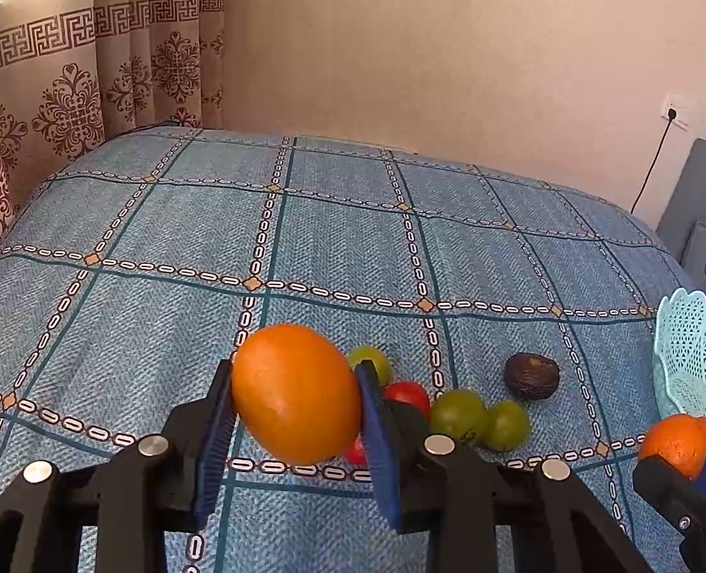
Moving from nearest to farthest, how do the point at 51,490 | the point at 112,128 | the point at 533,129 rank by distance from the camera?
the point at 51,490
the point at 112,128
the point at 533,129

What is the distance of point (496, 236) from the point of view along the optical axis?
38.6 centimetres

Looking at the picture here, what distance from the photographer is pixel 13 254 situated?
230mm

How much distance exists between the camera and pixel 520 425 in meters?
0.206

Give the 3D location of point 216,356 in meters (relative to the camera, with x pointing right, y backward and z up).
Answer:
(-0.081, -0.225, -0.043)

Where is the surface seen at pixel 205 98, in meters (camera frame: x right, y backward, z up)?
(-0.392, -0.941, 0.521)

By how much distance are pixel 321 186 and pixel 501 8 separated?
0.933m

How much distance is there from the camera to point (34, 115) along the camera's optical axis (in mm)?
354

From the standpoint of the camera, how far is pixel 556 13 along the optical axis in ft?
2.729

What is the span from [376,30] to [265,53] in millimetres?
313

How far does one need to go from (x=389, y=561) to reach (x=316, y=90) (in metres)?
1.102

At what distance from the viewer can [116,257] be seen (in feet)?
0.848

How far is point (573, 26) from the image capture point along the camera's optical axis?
0.851 metres

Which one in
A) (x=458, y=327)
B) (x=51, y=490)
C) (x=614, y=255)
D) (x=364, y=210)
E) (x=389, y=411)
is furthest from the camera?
(x=614, y=255)

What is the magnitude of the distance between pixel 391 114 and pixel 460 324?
939 millimetres

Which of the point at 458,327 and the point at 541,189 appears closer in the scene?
the point at 458,327

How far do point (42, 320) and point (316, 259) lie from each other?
20.9cm

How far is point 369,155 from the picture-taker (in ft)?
1.587

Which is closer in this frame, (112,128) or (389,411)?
(389,411)

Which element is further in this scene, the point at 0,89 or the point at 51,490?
the point at 0,89

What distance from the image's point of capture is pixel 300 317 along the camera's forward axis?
259mm

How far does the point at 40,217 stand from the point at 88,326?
0.502ft

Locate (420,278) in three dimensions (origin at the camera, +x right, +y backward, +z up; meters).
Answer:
(0.054, -0.314, 0.006)
